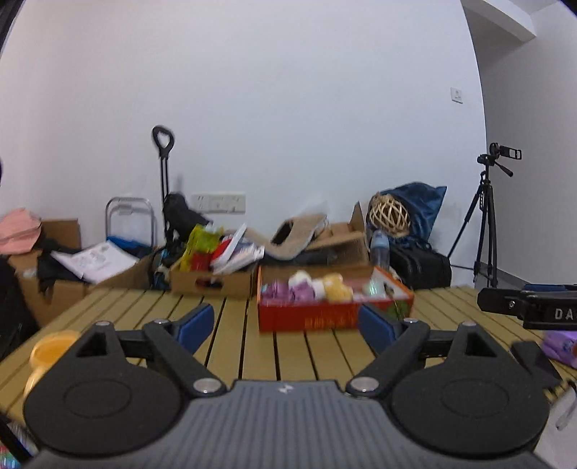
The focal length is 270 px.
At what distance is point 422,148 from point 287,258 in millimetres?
997

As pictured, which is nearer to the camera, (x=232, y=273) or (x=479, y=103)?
(x=232, y=273)

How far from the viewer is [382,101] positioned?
3.839 ft

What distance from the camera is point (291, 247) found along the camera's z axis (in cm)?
82.0

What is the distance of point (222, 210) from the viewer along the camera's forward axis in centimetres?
124.0

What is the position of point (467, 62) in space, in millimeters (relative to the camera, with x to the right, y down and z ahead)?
(1148, -1135, 1126)

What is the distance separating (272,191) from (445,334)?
1.19m

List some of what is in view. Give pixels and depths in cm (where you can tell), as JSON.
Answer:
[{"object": "yellow lid", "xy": [51, 352]}, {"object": "red box", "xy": [325, 318], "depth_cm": 50.8}, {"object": "white pompom", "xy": [301, 278]}, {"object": "purple cloth", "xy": [285, 290], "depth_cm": 56.1}, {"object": "slatted wooden table", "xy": [231, 346], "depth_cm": 46.0}, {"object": "table stand cluttered cardboard boxes", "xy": [213, 283], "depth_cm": 66.2}]

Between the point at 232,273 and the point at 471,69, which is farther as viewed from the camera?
the point at 471,69

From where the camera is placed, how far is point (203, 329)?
0.416 ft

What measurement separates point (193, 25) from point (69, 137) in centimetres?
93.3

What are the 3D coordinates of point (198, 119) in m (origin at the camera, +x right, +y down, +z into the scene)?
(-0.424, -0.581, 1.144)

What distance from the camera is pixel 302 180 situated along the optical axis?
1.23 m

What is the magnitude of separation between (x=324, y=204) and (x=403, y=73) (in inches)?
33.86

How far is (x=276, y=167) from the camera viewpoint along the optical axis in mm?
1213

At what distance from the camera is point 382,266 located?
2.799 ft

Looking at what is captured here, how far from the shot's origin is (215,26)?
103.7 cm

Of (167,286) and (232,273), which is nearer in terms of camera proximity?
(232,273)
